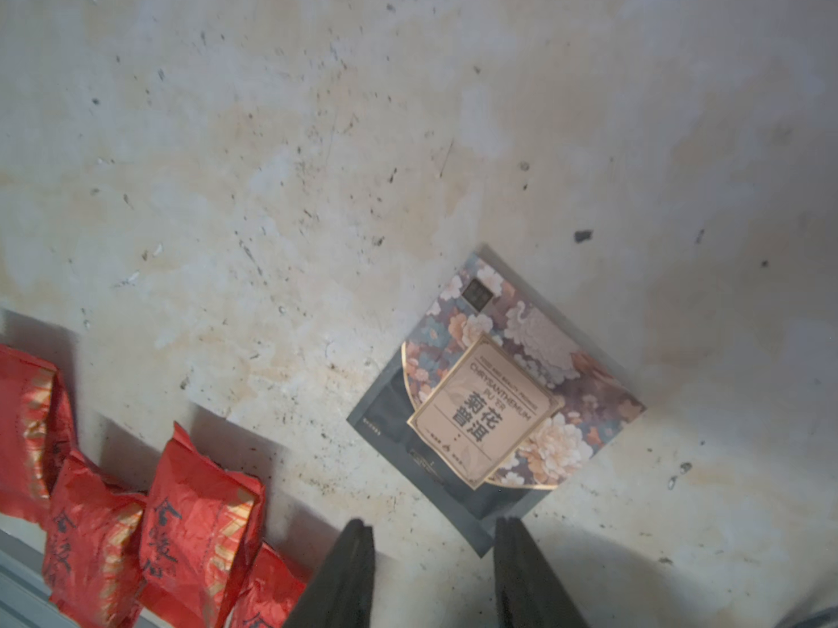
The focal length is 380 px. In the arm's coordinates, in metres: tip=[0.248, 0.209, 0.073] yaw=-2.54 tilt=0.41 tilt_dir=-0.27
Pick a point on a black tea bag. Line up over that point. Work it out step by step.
Black tea bag: pixel (494, 401)
Spot straight below the gripper: (478, 422)
Offset right in the image: about 0.006 m
Offset up in the image: about 0.009 m
Image right, in the arm's axes = (cos(yaw), sin(yaw)) = (cos(-2.54), sin(-2.54)) = (-0.824, -0.566)
Image up, in the arm's axes = (-sin(yaw), cos(yaw)) = (0.566, -0.824)
Move = offset right * image right + offset up * image up = 0.006 * (-0.824, -0.566) + 0.009 * (0.566, -0.824) = (0.000, -0.011) m
Goal = tip + move = (0.248, 0.209) + (0.000, -0.011) = (0.248, 0.198) m
Length of the move = sqrt(0.000^2 + (-0.011)^2) = 0.011 m
Lined up before the move (within 0.02 m)? 0.011 < 0.02, so yes
